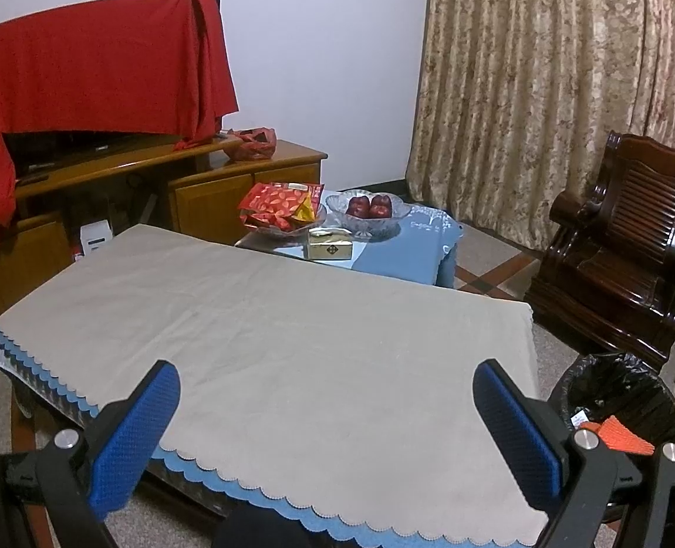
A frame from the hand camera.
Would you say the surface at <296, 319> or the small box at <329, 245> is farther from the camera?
I think the small box at <329, 245>.
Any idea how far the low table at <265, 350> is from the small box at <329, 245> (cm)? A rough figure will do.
Close to 38 cm.
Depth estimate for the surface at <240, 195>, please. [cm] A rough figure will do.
The depth is 158 cm.
